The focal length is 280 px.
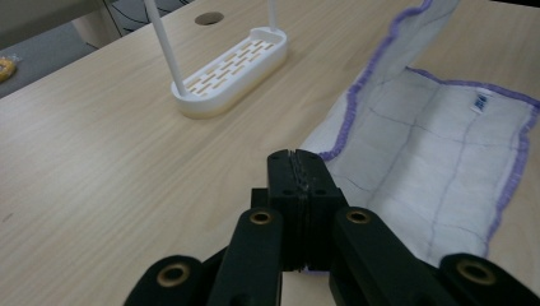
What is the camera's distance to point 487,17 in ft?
1.271

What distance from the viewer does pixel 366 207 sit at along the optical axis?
214 millimetres

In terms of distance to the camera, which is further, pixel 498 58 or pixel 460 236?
pixel 498 58

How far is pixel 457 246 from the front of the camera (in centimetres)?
18.9

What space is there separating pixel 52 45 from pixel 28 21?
766 mm

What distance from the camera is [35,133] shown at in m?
0.300

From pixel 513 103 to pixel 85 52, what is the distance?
2.080 m

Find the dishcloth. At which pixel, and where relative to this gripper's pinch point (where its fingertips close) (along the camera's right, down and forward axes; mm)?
(432, 147), offset (136, -13, 134)

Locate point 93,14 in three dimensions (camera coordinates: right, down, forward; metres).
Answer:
(-0.930, -0.730, 1.443)

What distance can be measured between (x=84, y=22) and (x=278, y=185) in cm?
199.5

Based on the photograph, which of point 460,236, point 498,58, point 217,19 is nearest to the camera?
point 460,236

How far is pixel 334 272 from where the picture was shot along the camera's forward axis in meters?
0.077

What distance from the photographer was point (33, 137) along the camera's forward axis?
296 millimetres

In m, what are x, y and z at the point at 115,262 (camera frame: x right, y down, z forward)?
(-0.113, 0.079, 0.200)

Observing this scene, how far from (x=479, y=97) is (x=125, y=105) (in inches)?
15.22

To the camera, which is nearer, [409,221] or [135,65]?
[409,221]

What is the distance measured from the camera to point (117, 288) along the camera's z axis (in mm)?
188

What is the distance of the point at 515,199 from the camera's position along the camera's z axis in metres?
0.209
